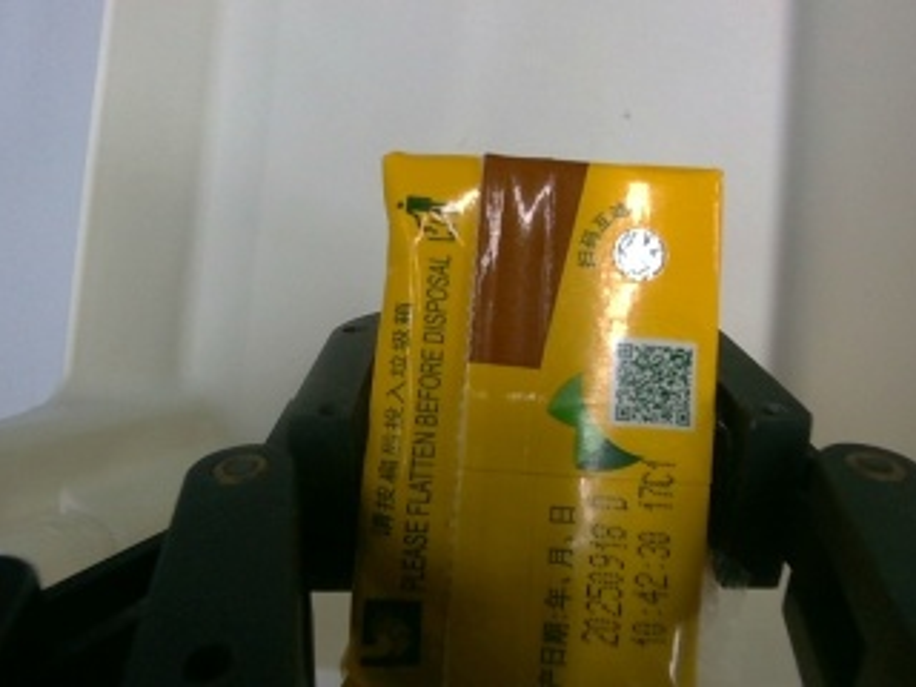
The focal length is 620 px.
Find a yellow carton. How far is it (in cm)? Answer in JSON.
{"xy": [530, 565], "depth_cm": 7.0}
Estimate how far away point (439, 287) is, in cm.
7.2
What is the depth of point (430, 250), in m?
0.072
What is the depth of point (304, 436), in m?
0.072
